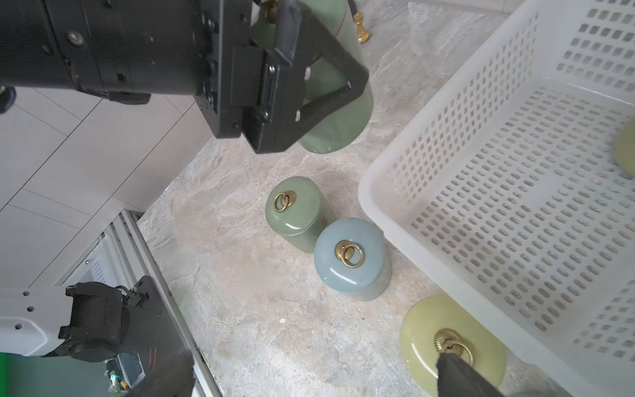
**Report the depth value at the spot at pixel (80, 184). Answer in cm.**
54.3 centimeters

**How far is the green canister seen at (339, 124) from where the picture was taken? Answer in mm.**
198 millimeters

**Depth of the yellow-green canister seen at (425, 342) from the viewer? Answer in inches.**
8.5 inches

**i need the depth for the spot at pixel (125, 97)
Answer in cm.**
14.6 centimeters

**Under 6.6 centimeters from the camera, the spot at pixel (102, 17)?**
no

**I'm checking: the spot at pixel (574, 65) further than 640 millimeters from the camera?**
no

